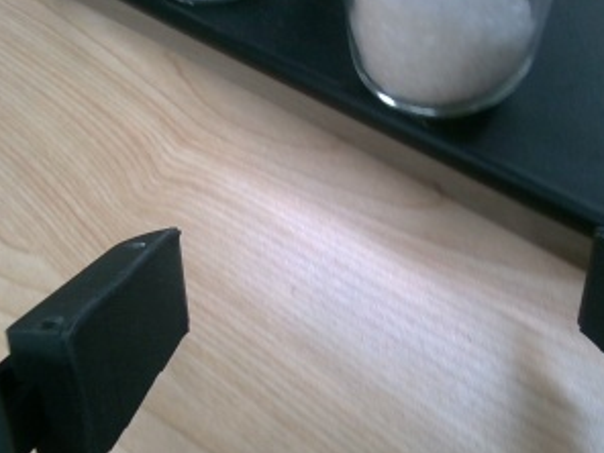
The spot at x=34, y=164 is 0.0 centimeters above the work surface.
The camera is 12.7 centimeters above the work surface.
